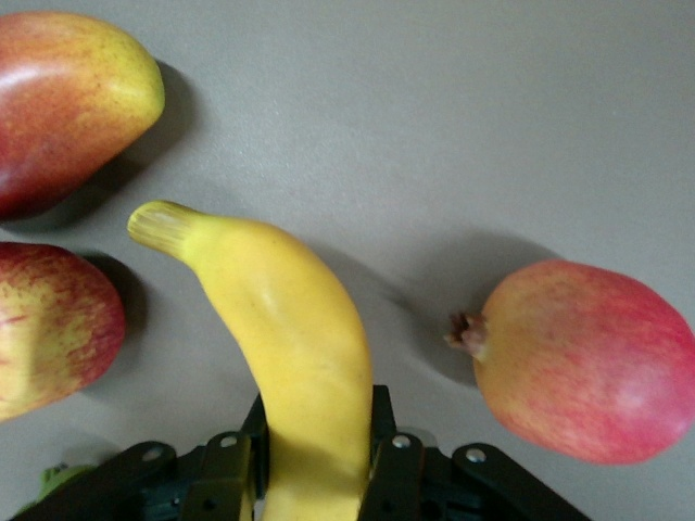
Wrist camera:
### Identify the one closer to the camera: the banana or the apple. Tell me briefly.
The banana is nearer the lens.

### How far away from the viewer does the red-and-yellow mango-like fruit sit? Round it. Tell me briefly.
It's 15cm away.

